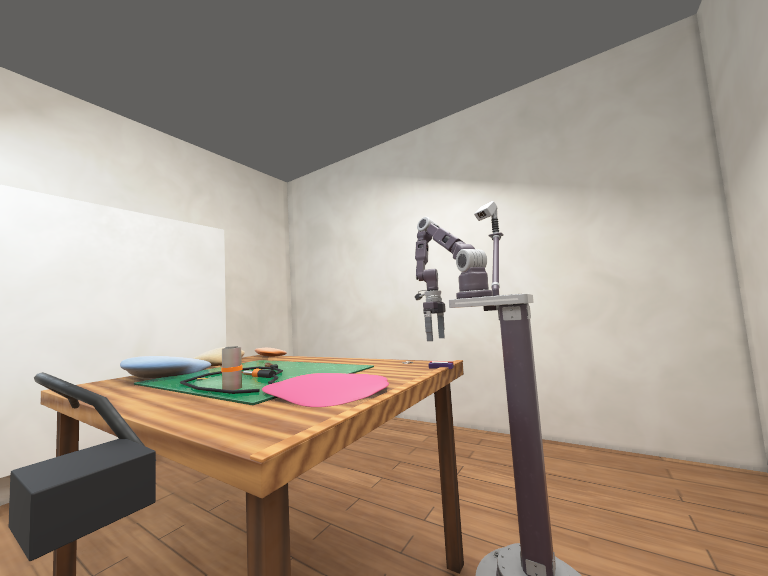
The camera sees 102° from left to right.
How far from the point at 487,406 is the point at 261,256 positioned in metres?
2.649

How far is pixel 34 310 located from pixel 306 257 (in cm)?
212.4

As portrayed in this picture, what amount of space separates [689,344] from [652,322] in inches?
7.90

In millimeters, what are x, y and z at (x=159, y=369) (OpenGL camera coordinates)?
(-847, -308, -1165)

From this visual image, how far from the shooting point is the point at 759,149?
4.534 ft

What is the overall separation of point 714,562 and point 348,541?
1.339 m

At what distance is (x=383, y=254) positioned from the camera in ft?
9.692

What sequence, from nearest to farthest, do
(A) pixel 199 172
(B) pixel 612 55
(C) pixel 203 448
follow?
(C) pixel 203 448 → (B) pixel 612 55 → (A) pixel 199 172

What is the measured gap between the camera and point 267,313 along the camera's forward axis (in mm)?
3337

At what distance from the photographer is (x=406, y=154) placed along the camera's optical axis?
285.8 cm

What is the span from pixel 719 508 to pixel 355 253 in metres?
2.836

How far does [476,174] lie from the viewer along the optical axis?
8.197 ft

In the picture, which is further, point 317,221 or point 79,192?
point 317,221

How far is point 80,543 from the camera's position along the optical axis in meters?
1.390

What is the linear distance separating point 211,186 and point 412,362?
2759mm

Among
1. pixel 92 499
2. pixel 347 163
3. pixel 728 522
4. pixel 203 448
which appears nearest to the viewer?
pixel 92 499

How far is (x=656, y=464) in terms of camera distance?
1.755 m

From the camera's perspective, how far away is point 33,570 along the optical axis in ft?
4.092

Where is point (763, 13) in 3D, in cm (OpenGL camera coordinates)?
(154.5, 111.8, -125.7)

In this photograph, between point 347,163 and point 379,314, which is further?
point 347,163

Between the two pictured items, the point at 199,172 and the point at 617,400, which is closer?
the point at 617,400

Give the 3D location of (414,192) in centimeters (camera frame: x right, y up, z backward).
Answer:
(27.6, 86.6, -279.8)

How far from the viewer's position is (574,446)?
6.675 feet
